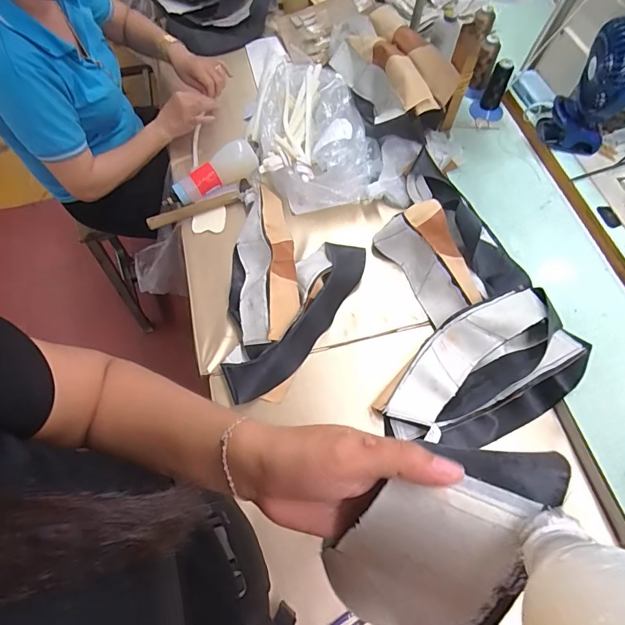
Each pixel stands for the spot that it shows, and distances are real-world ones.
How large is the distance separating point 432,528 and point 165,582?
0.491 feet

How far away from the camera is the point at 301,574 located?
0.573 m

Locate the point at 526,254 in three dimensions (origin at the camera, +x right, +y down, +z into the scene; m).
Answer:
(0.394, -0.107, 0.763)

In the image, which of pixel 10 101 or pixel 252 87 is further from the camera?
pixel 252 87

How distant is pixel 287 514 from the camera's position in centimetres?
24.4

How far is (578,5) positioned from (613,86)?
0.228 m

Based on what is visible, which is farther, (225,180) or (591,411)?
(225,180)

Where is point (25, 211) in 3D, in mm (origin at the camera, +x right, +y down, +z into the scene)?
(-1206, -425, 1741)

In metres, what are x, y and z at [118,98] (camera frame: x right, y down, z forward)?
(-0.404, -0.445, 0.860)

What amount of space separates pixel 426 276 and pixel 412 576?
551 mm

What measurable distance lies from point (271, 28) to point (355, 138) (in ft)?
1.783

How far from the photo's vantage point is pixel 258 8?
1060 millimetres

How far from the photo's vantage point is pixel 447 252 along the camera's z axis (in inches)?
28.54

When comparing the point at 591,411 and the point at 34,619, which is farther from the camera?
the point at 591,411

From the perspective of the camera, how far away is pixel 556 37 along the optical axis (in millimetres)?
817

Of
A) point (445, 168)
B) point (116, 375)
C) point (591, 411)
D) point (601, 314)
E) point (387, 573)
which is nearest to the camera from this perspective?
point (387, 573)

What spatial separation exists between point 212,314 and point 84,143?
41.9cm

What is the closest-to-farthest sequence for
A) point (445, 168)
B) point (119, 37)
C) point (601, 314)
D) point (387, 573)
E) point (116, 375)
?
point (387, 573), point (116, 375), point (601, 314), point (445, 168), point (119, 37)

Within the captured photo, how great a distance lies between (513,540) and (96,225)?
1.079 metres

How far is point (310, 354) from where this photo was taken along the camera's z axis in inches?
27.52

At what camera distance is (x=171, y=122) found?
2.839ft

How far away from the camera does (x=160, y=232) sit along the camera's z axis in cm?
99.4

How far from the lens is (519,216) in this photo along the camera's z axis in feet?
2.579
